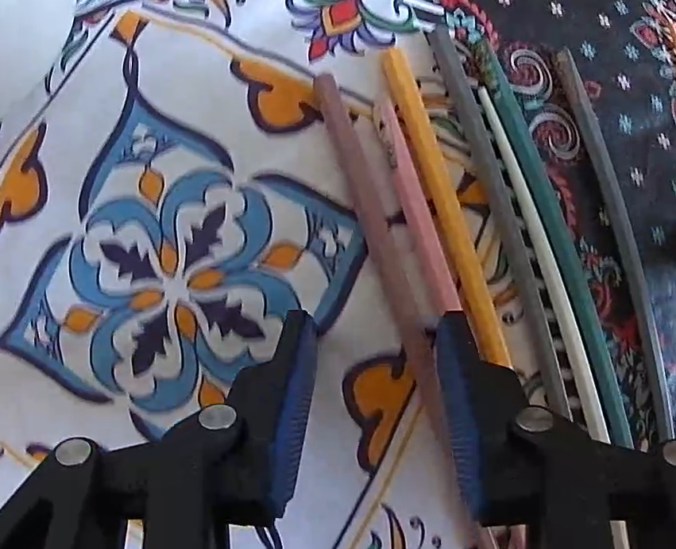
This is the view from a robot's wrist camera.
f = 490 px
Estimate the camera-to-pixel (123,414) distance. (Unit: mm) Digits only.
124
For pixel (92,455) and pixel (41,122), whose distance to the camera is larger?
pixel (41,122)
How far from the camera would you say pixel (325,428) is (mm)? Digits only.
128
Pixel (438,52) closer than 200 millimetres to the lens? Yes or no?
Yes.
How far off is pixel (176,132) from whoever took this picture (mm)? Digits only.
135
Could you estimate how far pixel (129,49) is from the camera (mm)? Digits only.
136
